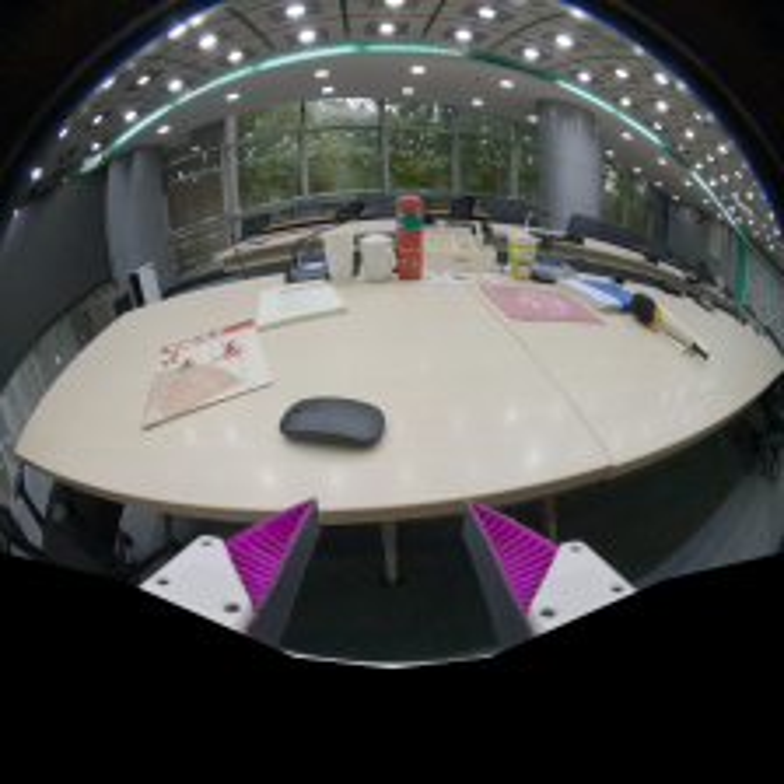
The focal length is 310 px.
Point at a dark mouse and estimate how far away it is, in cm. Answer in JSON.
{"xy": [334, 421], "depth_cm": 30.0}
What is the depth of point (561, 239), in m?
1.769
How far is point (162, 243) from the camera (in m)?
3.668
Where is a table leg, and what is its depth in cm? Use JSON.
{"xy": [386, 544], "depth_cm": 82.4}
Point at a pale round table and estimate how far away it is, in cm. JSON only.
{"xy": [456, 386], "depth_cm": 37.7}
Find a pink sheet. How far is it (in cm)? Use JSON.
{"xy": [544, 302], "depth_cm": 63.6}
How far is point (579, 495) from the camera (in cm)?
105.6
